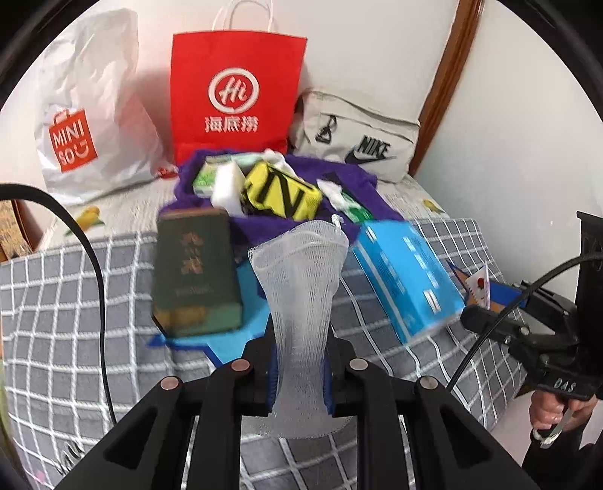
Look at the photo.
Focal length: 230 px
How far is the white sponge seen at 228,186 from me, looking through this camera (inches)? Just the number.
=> 10.8
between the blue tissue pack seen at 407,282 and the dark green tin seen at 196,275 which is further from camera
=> blue tissue pack
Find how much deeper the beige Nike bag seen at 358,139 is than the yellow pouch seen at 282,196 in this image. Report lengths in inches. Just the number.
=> 4.6
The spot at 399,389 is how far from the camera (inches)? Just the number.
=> 2.7
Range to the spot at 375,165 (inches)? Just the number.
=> 18.6
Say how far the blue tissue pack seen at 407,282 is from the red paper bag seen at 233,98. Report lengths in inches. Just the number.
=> 15.2
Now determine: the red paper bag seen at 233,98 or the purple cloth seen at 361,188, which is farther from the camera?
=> purple cloth
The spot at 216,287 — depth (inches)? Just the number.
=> 7.0
